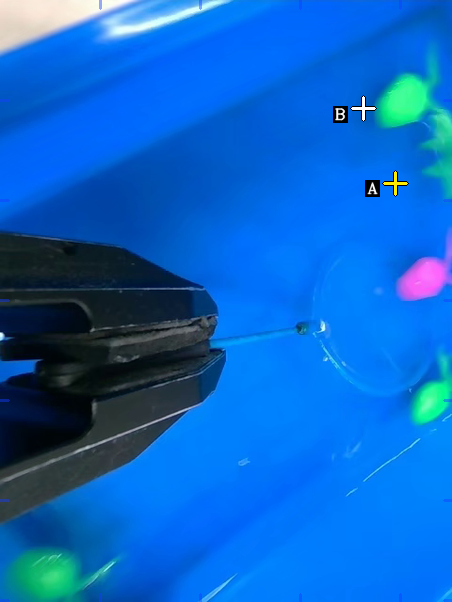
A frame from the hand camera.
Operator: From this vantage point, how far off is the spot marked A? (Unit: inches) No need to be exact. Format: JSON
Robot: {"value_in": 6}
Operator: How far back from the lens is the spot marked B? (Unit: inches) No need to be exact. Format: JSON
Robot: {"value_in": 5}
